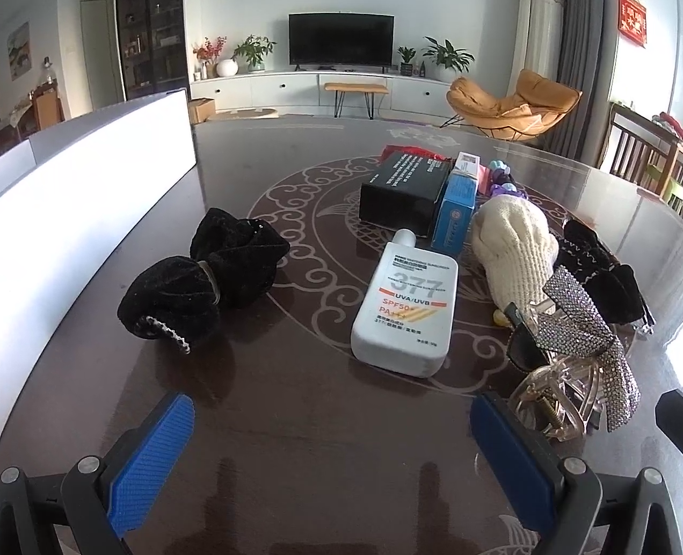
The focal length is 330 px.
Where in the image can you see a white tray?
(43,228)

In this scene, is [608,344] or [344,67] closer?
[608,344]

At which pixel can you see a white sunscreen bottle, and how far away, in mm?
(406, 311), 161 mm

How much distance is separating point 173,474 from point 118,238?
20.2cm

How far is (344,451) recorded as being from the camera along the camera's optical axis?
0.120 metres

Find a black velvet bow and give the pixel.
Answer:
(202,282)

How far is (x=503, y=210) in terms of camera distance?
20.3 centimetres

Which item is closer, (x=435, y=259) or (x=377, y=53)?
(x=435, y=259)

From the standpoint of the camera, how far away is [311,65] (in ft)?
8.544

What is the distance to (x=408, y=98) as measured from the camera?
2559 mm

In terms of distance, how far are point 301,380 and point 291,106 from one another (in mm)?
3046

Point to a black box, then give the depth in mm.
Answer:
[403,188], 238 mm

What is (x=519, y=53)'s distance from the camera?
2095 millimetres

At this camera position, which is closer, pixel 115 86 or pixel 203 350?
pixel 203 350

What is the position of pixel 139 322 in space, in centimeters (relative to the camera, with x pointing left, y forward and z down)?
(8.8, 12.5, 1.8)

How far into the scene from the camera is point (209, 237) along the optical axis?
177mm

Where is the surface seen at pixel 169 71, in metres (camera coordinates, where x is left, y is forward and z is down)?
(1.695, 2.566, -2.124)

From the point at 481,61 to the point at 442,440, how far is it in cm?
330.0

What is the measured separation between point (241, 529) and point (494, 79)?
3384 millimetres

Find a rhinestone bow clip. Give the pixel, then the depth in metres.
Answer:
(588,336), 0.110 metres

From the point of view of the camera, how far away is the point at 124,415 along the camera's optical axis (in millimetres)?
122

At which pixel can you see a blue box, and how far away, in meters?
(457,212), 0.213 meters

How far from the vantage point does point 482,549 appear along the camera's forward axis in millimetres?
85
